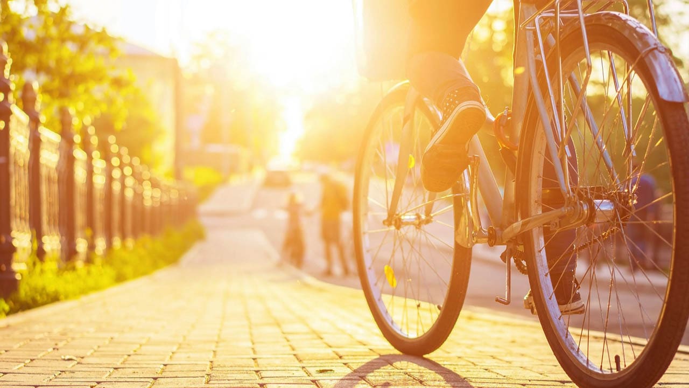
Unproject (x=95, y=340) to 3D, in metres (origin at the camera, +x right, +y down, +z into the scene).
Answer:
(-1.20, 0.70, 4.10)

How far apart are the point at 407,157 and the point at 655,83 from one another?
1701 millimetres

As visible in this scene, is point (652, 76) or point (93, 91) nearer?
point (652, 76)

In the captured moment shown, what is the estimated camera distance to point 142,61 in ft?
150

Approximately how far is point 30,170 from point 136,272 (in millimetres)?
3902

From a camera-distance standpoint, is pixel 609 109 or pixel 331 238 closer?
pixel 609 109

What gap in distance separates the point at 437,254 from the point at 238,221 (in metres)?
36.2

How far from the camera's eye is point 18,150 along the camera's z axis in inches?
293

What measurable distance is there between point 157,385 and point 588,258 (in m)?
1.40

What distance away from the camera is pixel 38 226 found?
8156 millimetres

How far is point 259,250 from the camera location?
22.6m

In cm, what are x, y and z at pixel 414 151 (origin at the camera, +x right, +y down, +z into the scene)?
(29, -18, 354)

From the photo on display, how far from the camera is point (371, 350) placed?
144 inches

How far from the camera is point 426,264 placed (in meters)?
3.65

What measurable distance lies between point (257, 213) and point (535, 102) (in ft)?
139

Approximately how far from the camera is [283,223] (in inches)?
1505

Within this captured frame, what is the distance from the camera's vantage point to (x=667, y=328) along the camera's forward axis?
75.7 inches

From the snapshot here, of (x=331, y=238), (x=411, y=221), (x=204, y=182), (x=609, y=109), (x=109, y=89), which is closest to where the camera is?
(x=609, y=109)

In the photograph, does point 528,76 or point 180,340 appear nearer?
point 528,76

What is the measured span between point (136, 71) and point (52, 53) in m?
33.9

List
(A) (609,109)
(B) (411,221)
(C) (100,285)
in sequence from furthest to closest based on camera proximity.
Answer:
1. (C) (100,285)
2. (B) (411,221)
3. (A) (609,109)

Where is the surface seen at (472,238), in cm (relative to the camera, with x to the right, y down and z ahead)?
(44, 15, 294)

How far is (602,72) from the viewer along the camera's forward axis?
95.3 inches
